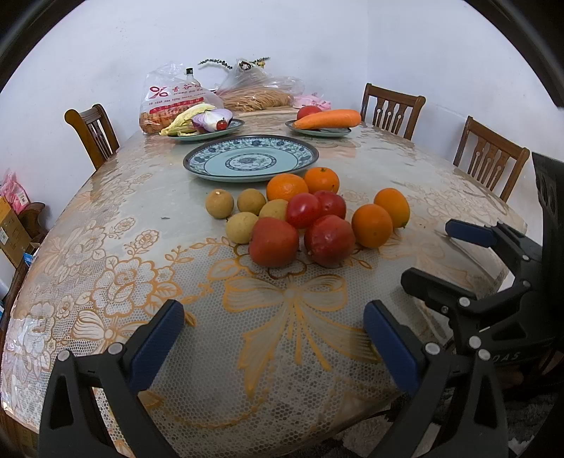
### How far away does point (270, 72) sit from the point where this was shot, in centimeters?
102.1

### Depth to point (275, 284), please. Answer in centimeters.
13.2

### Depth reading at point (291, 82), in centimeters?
68.6

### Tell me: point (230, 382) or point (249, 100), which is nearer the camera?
point (230, 382)

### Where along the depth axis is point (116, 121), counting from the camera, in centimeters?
84.9

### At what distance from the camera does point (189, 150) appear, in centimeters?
35.0

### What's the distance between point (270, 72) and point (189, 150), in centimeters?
110.0

